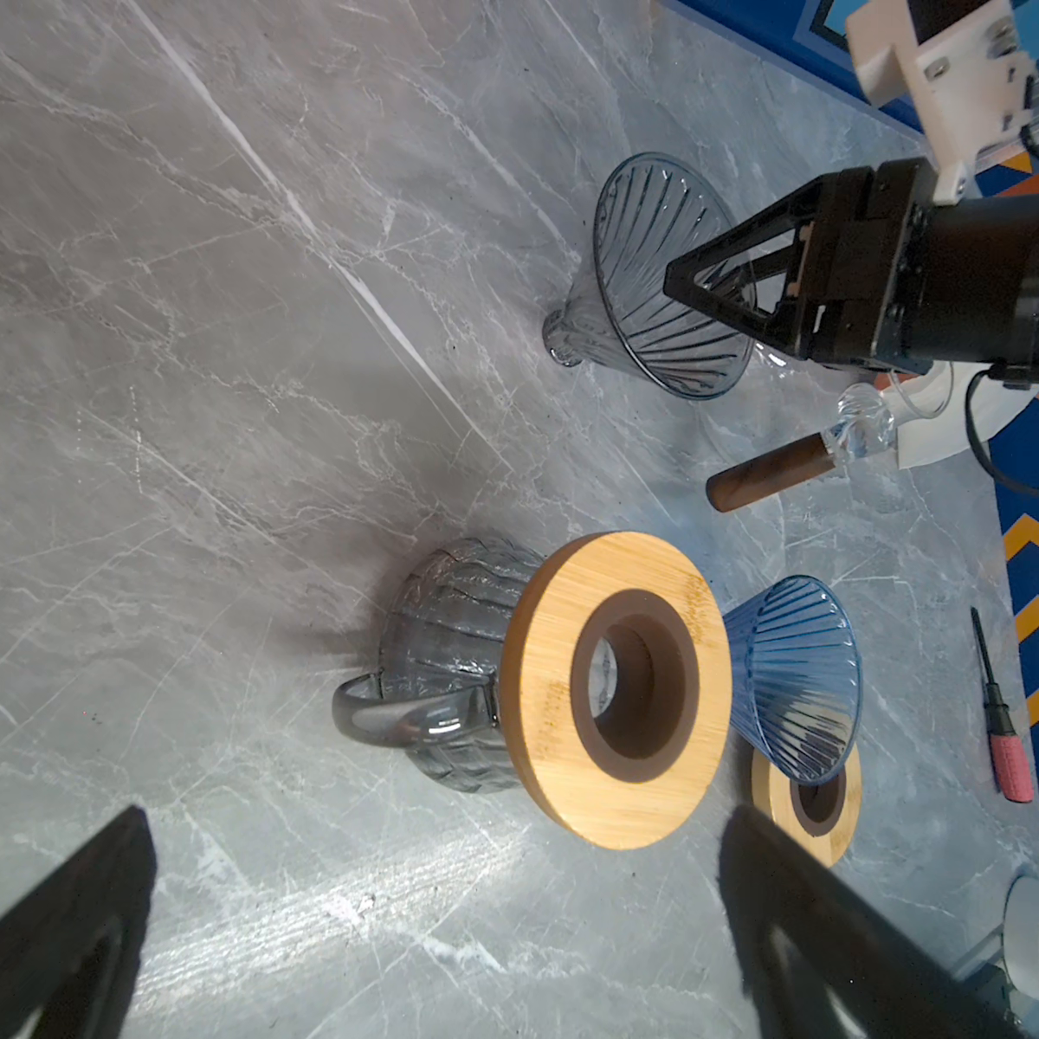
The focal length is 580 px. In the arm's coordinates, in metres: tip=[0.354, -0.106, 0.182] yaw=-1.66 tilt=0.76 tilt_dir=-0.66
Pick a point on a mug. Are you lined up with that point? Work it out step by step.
Mug: pixel (442, 611)
Where the gripper would land if lowered vertically: (248, 698)
Gap right in the image ≈ 0.066 m
Gap up in the image ≈ 0.033 m
Image right, in the arm's axes = (cos(yaw), sin(yaw)) = (cos(-1.66), sin(-1.66)) = (-0.089, -0.996)
Image up, in the arm's axes = (-sin(yaw), cos(yaw)) = (0.996, -0.089)
Move = gap right * image right + gap up * image up = 0.066 * (-0.089, -0.996) + 0.033 * (0.996, -0.089) = (0.027, -0.069) m
New position = tip + move = (0.354, -0.106) + (0.027, -0.069) = (0.381, -0.175) m
Distance to move = sqrt(0.027^2 + (-0.069)^2) = 0.074 m
Lined up (within 0.02 m)? 0.074 >= 0.02, so no
